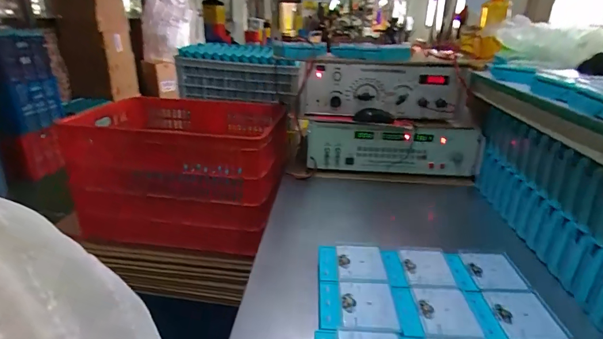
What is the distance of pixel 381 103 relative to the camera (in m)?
1.10

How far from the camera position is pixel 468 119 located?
109.9 centimetres

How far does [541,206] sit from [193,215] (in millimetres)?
888

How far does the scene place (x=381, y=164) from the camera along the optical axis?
3.649 feet

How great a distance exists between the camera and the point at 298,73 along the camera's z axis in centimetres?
163.8

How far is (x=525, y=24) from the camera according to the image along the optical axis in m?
0.93

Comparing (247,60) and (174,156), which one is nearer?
(174,156)

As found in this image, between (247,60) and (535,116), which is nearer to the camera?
(535,116)

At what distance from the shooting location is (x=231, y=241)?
3.618ft

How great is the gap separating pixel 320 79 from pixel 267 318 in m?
0.71

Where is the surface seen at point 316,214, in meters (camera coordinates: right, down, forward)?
(0.045, 0.135, 1.094)

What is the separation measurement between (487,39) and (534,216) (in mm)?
611

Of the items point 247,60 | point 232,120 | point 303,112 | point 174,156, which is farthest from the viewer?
point 247,60

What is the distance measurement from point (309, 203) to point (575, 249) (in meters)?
0.64

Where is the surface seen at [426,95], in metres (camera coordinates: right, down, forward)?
(0.368, -0.220, 1.083)

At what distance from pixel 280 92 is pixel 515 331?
4.754 feet

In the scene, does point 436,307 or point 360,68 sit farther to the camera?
point 360,68

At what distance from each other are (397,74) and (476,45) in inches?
10.80

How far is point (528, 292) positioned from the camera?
23.09 inches

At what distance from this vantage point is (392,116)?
1116mm

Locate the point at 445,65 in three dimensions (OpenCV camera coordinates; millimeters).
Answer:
(411, -298, 1046)

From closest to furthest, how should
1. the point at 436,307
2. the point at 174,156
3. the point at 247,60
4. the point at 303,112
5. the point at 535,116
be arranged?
the point at 436,307, the point at 535,116, the point at 174,156, the point at 303,112, the point at 247,60

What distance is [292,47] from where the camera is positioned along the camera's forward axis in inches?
42.19
